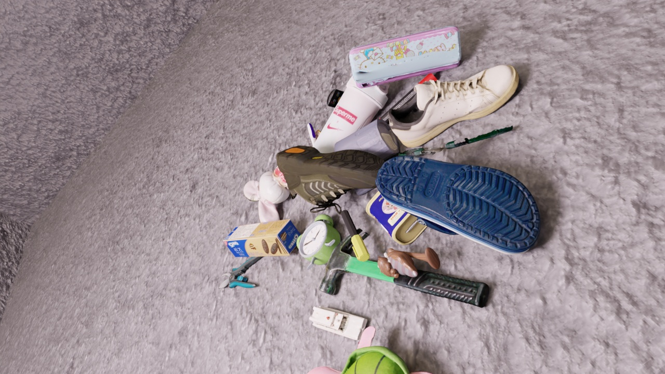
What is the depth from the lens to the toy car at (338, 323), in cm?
81.5
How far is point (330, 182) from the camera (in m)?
0.861
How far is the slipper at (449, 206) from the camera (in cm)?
71.8
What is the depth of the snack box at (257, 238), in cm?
106.9
